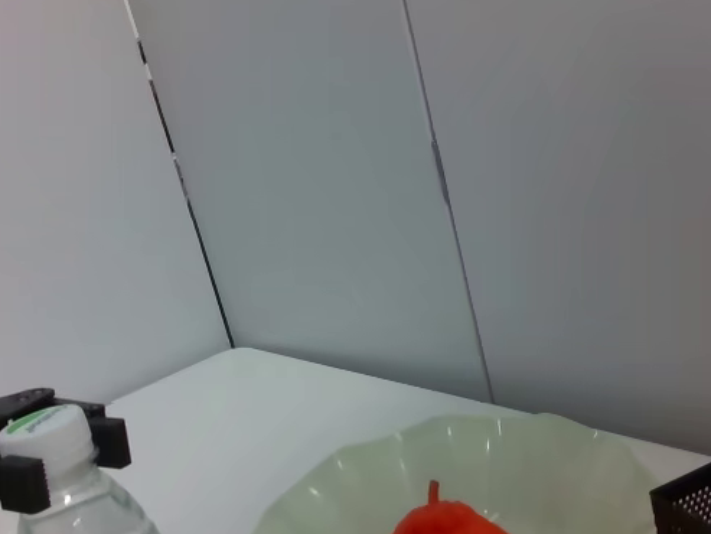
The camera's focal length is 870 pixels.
Prompt: Can you see whether the spot at (179, 212) or the spot at (617, 364) is farther from the camera?
Response: spot at (179, 212)

Prompt: Can you see whether the spot at (147, 238) or the spot at (617, 172) is farther from the camera?
Response: spot at (147, 238)

Prompt: Can you see whether the spot at (600, 163) or the spot at (442, 381) is farther from the camera?
Response: spot at (442, 381)

Prompt: Quick one: depth of the spot at (221, 300)? I need it in cm. Leave out the unit.
Response: 102.4

